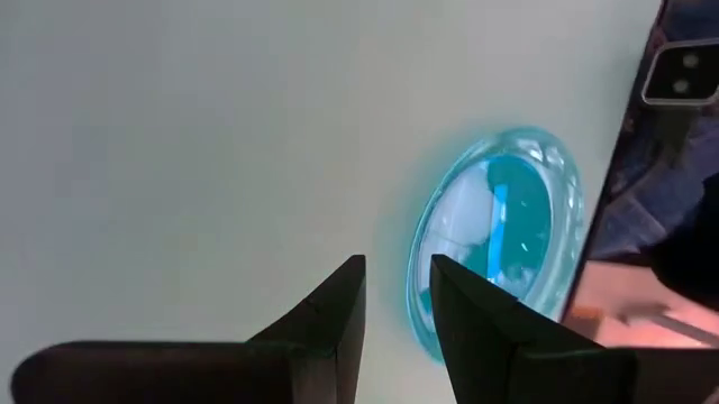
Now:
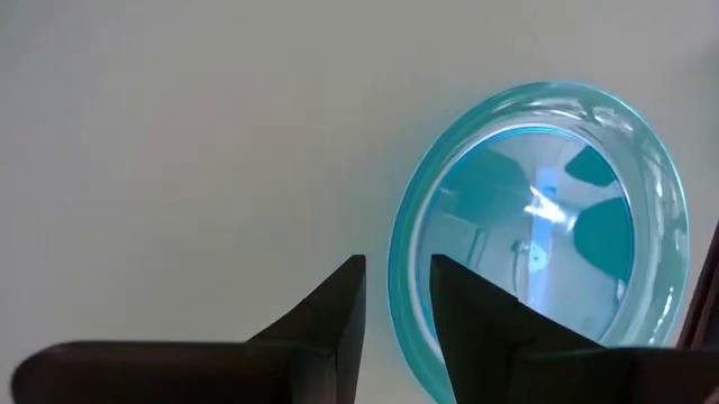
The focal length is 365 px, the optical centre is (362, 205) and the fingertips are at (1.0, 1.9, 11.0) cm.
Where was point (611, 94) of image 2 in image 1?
[560, 138]
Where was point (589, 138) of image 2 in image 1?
[539, 169]
